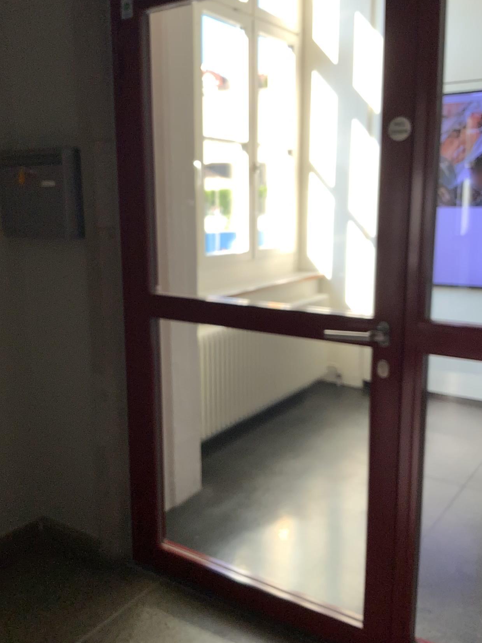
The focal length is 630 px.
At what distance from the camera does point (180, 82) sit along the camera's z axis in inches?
105

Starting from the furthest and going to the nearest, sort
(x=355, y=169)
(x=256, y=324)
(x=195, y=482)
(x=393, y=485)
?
(x=355, y=169) → (x=195, y=482) → (x=256, y=324) → (x=393, y=485)

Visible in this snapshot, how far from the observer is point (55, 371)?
8.50ft

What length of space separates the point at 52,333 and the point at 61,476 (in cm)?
62

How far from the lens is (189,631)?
2126mm

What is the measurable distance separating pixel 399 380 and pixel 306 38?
3565 millimetres

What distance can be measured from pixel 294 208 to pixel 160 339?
2506mm

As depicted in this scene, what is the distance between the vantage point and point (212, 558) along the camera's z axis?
245 cm

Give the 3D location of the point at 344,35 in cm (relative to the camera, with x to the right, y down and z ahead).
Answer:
(73, -201, 444)

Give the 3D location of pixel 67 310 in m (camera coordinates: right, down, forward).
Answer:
(-0.69, -0.05, 2.49)

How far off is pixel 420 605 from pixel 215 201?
8.57ft

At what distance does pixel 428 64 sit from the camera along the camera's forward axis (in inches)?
64.3

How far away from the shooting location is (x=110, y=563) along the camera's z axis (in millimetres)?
2512

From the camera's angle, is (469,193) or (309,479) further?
(469,193)

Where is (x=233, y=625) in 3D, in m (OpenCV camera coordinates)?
(-0.03, 1.04, 2.16)

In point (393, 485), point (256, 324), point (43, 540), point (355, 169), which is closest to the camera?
point (393, 485)

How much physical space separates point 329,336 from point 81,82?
1251 mm

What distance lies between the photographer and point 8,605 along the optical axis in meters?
2.26

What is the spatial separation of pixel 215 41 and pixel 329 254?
173 centimetres

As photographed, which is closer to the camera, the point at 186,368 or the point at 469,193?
the point at 186,368

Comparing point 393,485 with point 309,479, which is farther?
point 309,479

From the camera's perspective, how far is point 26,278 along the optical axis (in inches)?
101

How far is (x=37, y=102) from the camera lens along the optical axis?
7.83 ft
